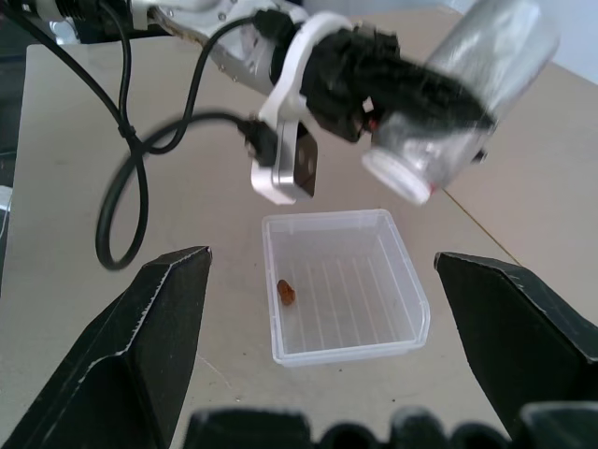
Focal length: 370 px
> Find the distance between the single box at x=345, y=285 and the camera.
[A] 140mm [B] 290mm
B
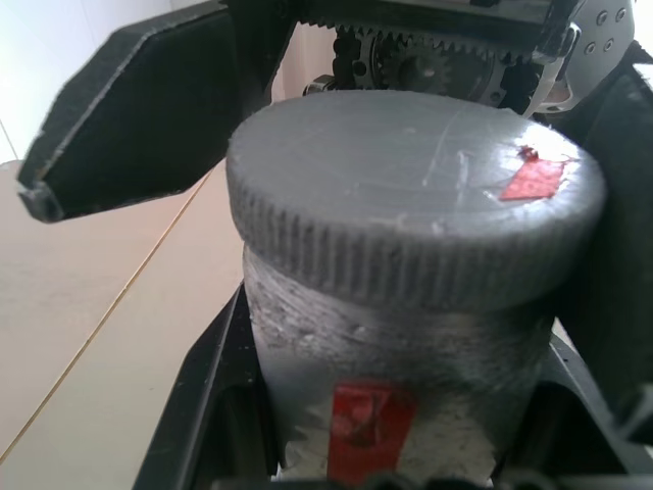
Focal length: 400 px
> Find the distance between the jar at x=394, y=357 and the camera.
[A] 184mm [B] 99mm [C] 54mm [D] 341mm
C
